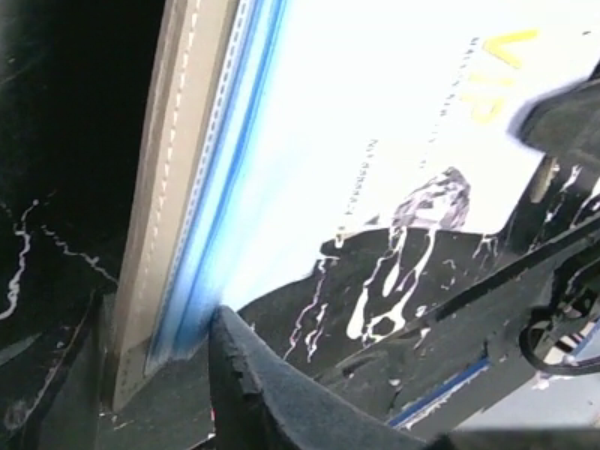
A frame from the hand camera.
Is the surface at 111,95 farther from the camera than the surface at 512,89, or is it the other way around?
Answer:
surface at 512,89
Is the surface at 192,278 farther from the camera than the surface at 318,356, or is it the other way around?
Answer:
surface at 318,356
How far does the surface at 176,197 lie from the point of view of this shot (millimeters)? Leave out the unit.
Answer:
116
